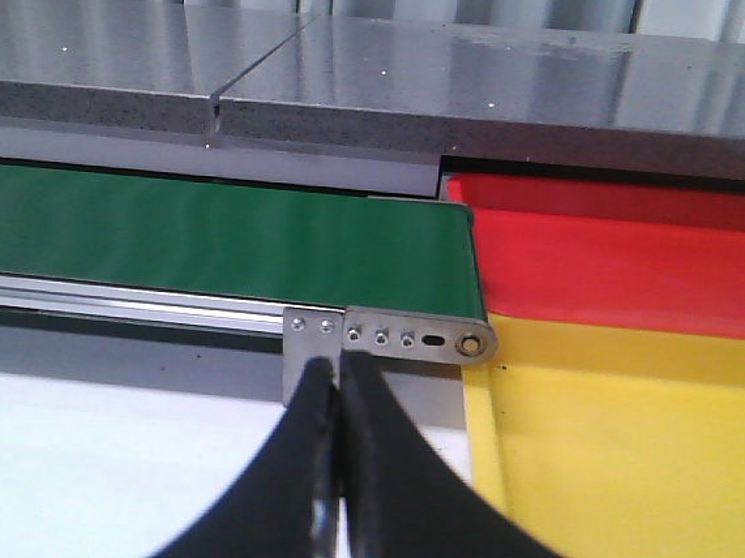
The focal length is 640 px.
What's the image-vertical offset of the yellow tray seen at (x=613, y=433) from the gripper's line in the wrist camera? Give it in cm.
Down by 16.1 cm.

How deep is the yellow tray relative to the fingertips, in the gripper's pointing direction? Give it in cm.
Roughly 20.1 cm.

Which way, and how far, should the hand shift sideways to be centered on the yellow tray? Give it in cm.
Right by 15.2 cm.

